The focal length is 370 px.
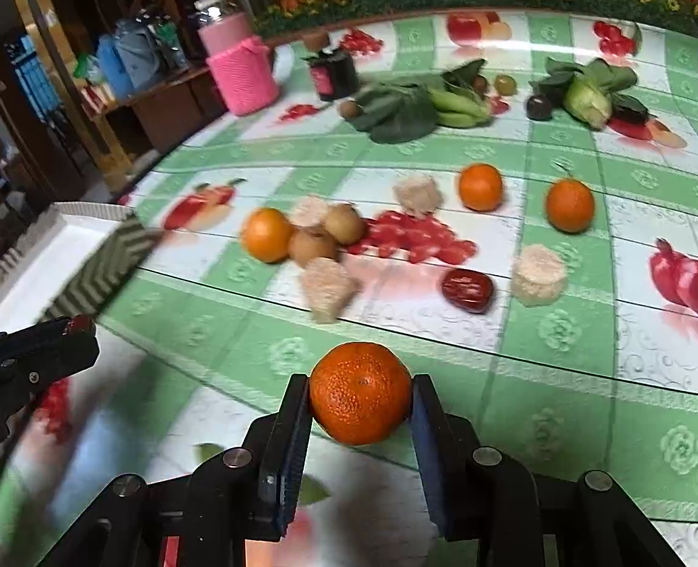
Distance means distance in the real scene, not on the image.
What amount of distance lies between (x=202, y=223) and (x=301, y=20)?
3.961ft

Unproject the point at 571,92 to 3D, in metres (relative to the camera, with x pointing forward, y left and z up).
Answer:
(0.267, -0.203, 0.177)

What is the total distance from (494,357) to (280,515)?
121 millimetres

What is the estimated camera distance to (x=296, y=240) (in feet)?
0.689

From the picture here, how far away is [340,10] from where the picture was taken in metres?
1.039

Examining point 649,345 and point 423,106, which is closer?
point 649,345

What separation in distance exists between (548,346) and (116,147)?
2.293 m

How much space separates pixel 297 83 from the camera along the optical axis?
21.03 inches

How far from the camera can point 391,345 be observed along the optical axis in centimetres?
17.5

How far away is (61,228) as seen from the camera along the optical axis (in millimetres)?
374

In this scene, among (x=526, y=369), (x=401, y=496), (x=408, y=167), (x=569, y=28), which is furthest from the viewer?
(x=569, y=28)

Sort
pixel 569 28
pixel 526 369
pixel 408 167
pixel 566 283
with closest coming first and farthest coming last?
1. pixel 526 369
2. pixel 566 283
3. pixel 408 167
4. pixel 569 28

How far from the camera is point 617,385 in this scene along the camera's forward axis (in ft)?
0.423

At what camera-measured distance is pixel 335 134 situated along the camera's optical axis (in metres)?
0.349

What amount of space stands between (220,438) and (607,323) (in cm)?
19.4

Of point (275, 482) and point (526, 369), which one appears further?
point (526, 369)

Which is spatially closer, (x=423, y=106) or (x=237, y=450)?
(x=237, y=450)

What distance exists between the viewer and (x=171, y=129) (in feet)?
4.697

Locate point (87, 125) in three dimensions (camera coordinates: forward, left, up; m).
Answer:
(1.687, 1.555, 0.952)

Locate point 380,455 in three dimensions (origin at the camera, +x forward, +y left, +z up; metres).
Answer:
(0.139, -0.013, -0.069)

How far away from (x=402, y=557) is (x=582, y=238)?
189 millimetres

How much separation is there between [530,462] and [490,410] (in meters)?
0.029

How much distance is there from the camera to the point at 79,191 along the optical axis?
297.1 cm
